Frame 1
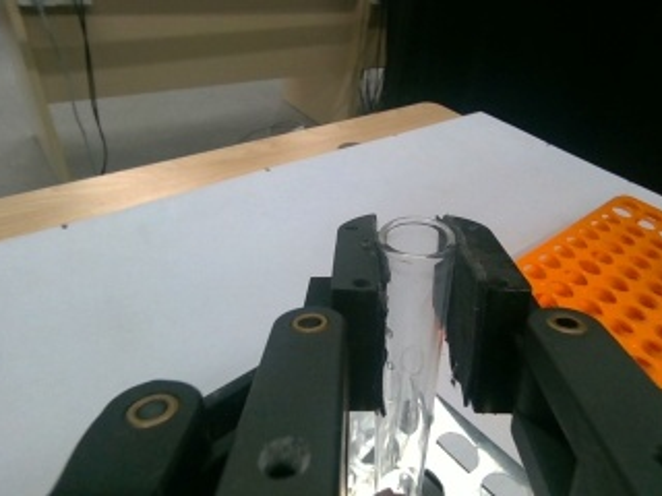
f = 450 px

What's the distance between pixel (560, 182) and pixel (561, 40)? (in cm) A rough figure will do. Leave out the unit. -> 83
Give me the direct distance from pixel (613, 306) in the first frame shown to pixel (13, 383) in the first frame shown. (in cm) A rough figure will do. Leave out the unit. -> 39
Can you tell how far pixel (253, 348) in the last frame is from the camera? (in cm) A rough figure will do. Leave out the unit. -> 31
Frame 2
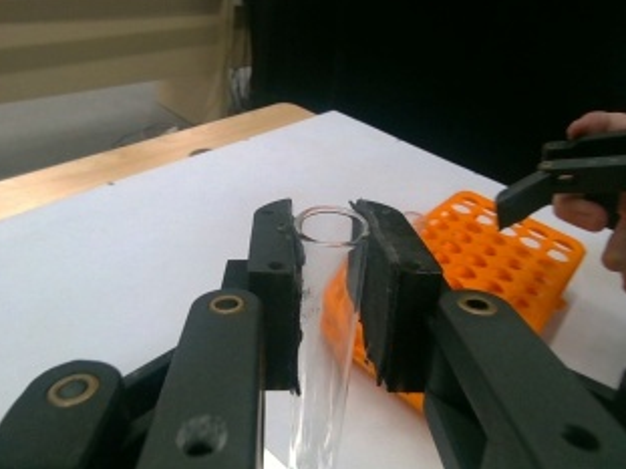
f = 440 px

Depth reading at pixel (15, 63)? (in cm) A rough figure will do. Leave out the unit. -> 131
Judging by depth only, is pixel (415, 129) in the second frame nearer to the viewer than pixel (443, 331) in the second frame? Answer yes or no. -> no
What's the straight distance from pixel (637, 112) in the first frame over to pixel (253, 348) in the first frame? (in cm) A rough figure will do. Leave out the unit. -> 112
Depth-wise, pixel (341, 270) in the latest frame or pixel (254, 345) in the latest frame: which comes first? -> pixel (254, 345) in the latest frame
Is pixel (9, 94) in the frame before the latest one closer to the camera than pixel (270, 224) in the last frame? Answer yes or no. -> no
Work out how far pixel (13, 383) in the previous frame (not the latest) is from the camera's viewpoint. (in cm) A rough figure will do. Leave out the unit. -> 28
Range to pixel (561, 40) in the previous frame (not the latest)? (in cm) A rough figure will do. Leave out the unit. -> 114
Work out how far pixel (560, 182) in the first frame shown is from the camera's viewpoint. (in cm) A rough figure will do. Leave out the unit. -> 54
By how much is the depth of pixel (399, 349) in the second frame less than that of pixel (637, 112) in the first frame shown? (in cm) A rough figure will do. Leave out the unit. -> 93
